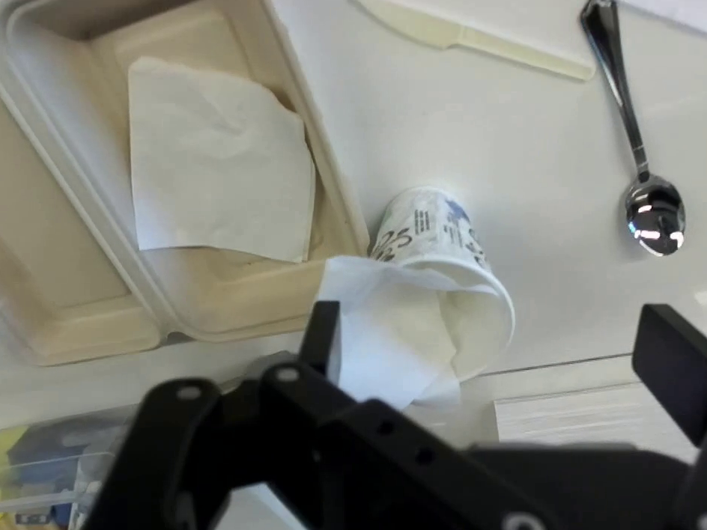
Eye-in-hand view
- point (600,57) depth from viewpoint (cm): 30.9
- dist the spoon located at (654,209) to point (255,174) (cm): 26.0
- knife (x, y): (475,42)
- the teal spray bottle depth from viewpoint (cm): Can't see any teal spray bottle.
